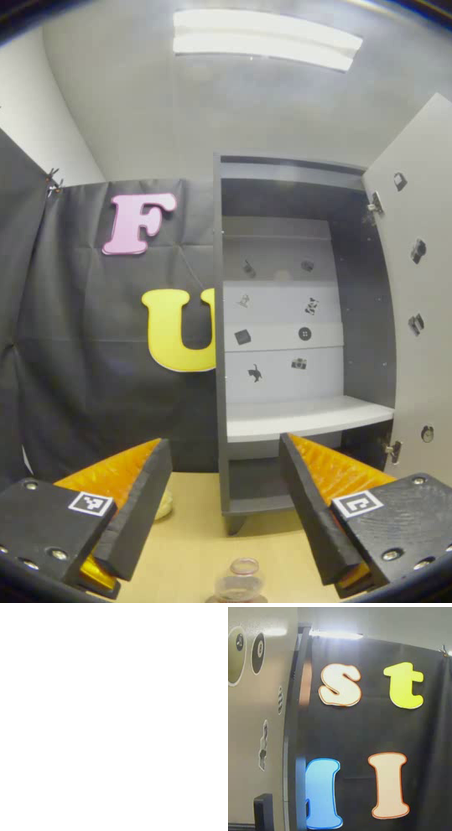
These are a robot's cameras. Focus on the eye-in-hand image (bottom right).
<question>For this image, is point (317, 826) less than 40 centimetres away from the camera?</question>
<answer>No.</answer>
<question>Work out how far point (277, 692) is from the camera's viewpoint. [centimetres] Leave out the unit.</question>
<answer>35.9</answer>
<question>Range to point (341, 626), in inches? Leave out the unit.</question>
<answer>47.5</answer>
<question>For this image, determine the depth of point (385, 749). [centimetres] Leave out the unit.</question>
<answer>89.8</answer>
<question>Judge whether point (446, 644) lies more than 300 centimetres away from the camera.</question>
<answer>No.</answer>
